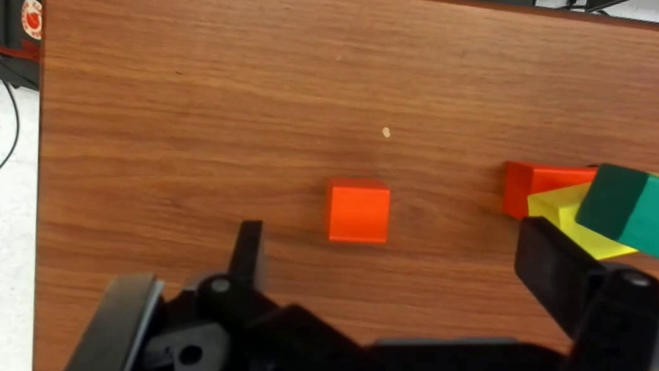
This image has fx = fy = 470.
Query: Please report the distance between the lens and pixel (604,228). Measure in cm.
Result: about 19.2 centimetres
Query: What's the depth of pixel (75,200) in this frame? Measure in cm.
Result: about 26.9 centimetres
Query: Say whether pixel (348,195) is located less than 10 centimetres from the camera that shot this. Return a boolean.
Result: false
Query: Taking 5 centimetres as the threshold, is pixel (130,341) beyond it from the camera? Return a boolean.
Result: true
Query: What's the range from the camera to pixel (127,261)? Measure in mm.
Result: about 278 millimetres
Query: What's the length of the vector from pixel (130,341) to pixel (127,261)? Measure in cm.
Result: about 20.3 centimetres
